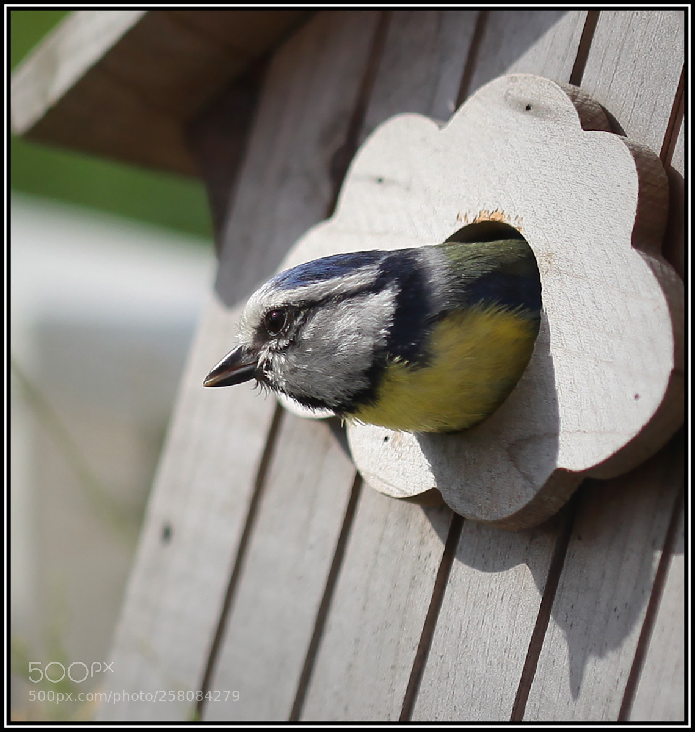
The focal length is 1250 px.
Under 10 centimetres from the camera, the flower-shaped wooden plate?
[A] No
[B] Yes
A
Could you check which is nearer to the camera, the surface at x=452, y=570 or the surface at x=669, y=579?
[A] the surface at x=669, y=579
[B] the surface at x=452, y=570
A
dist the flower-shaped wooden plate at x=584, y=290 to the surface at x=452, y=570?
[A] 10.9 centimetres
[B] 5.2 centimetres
B
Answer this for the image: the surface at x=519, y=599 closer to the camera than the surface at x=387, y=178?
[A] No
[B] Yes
B
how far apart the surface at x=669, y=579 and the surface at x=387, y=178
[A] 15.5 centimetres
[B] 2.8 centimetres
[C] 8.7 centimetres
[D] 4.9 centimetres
C
